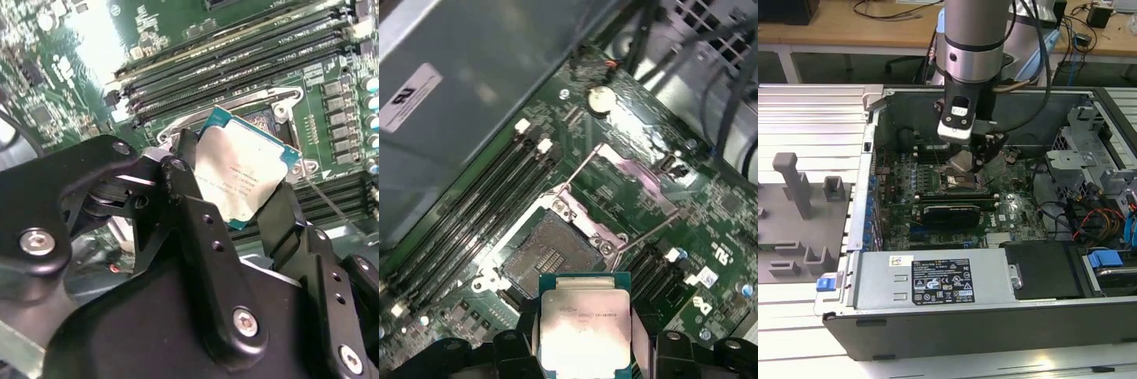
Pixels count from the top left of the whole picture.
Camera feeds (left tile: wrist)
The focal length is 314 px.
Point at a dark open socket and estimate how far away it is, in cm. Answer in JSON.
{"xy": [264, 118], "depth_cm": 20.9}
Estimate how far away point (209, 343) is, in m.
0.060
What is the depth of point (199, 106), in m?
0.208
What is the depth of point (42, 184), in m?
0.074
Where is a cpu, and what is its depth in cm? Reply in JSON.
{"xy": [241, 177], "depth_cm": 14.4}
